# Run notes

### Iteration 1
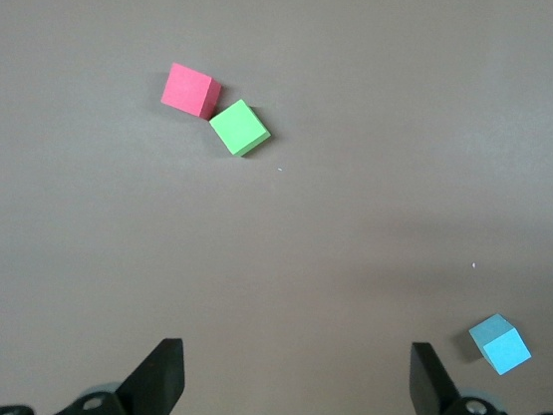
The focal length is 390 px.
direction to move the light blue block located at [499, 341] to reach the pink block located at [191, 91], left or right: left
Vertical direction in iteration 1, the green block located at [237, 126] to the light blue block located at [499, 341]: down.

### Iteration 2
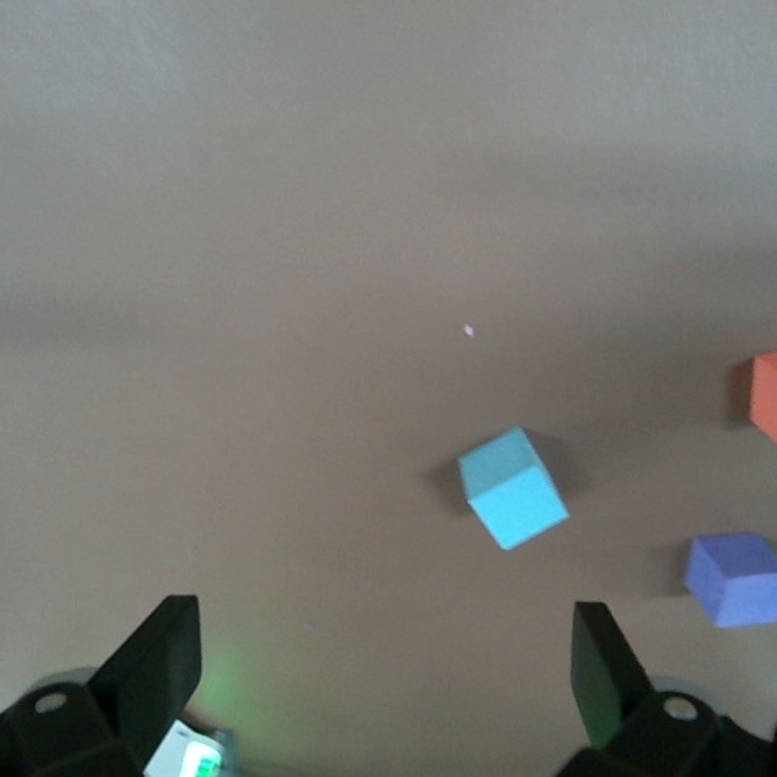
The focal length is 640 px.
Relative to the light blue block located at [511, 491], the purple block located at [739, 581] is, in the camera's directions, 21.1 cm right, 9.0 cm down and 6.8 cm forward.
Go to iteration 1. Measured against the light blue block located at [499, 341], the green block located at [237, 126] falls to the left in the image.
